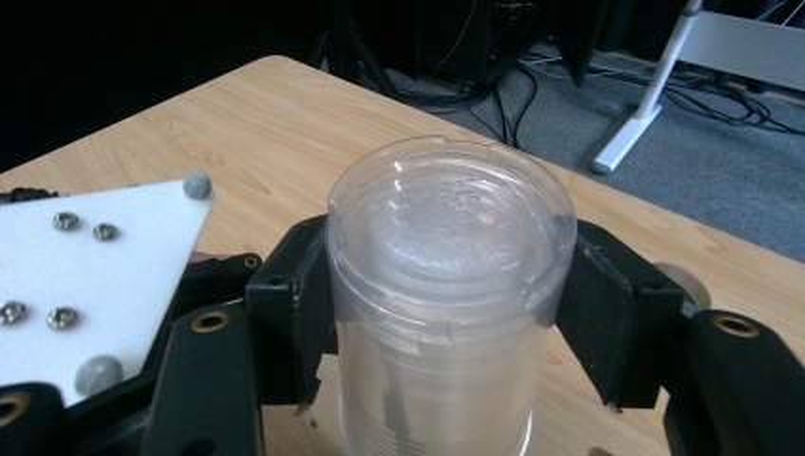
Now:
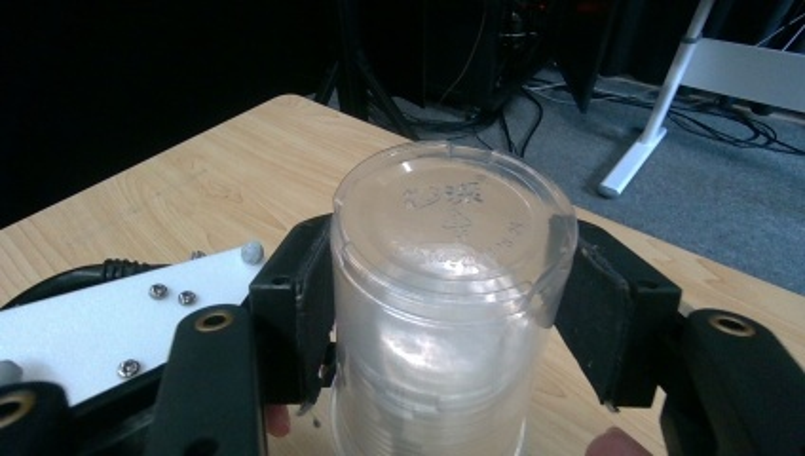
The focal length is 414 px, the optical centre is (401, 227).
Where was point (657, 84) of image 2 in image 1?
[653, 60]
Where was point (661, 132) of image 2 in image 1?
[656, 108]
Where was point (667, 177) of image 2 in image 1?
[660, 155]
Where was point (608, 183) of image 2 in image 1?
[601, 159]
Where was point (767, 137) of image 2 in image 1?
[761, 116]
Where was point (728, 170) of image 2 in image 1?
[720, 148]
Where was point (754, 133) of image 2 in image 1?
[748, 112]
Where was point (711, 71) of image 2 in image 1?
[709, 46]
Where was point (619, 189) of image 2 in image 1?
[612, 165]
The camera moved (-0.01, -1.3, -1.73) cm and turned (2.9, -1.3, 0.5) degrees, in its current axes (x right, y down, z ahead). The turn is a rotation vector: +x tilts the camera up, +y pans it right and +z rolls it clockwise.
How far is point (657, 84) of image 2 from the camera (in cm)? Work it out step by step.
In image 1: (653, 60)
Lens distortion: small
Corrected for the turn = (653, 60) rotated by (-2.9, 1.3, -0.5) degrees = (660, 80)
Disparity in y = 80 − 84 = -4 px, too small to triangulate
Depth ≈ 184.3 cm
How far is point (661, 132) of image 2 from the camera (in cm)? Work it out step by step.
In image 1: (656, 108)
Lens distortion: small
Corrected for the turn = (656, 108) rotated by (-2.9, 1.3, -0.5) degrees = (665, 127)
Disparity in y = 127 − 132 = -5 px, too small to triangulate
Depth ≈ 153.5 cm
